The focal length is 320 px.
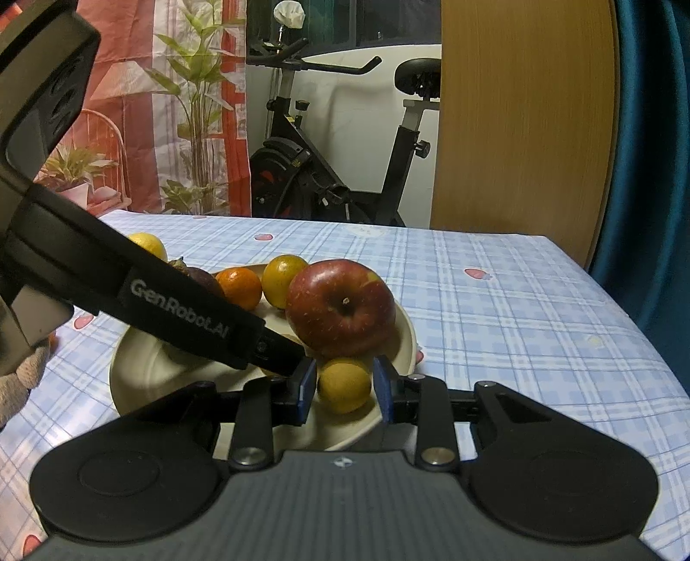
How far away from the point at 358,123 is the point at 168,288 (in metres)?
1.418

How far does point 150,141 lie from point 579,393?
1.216m

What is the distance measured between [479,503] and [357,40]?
171.1 cm

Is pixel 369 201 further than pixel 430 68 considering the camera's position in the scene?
Yes

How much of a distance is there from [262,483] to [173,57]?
1.246 m

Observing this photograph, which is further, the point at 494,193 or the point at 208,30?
the point at 208,30

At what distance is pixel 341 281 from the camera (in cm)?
18.9

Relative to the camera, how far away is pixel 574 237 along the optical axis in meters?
0.434

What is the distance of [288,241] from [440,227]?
326mm

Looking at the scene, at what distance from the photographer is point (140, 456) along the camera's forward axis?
48 mm

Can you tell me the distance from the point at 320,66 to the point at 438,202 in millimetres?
982

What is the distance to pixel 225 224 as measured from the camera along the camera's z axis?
473mm

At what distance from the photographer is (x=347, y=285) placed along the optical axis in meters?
0.188

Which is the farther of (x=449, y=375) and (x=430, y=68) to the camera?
(x=430, y=68)

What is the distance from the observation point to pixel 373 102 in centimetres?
121.3

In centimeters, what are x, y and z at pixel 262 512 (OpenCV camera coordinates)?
(-1.3, 3.7, 4.1)

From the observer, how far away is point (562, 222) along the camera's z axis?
0.439 metres

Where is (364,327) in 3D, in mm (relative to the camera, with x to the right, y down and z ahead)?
(14, 26, 187)

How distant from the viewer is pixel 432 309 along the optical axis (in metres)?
0.271

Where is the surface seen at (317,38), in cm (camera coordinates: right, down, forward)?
(-12.7, -132.4, 137.1)

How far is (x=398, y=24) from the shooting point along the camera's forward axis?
1.086 m

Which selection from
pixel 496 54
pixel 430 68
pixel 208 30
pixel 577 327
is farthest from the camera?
pixel 208 30

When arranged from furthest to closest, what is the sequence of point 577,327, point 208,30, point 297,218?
point 297,218 > point 208,30 > point 577,327
